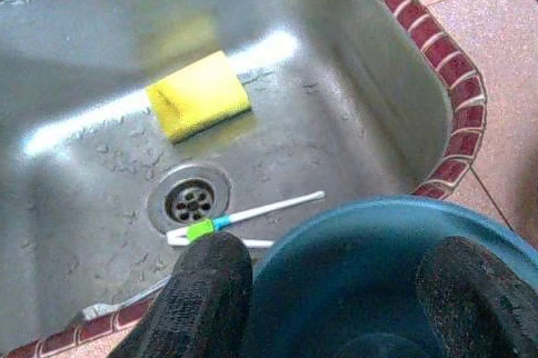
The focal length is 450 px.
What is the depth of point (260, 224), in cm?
41.7
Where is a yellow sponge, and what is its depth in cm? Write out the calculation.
Location: (202, 93)
Opposite edges: (156, 115), (237, 78)
Size in pixels = sqrt((237 - 156)^2 + (115 - 78)^2) = 89 px
Actual size: about 9.2 cm
Distance = focal length * actual size / size in pixels = 450 * 9.2 / 89 = 46.5 cm
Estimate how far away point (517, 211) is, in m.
0.210
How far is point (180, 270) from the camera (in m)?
0.084
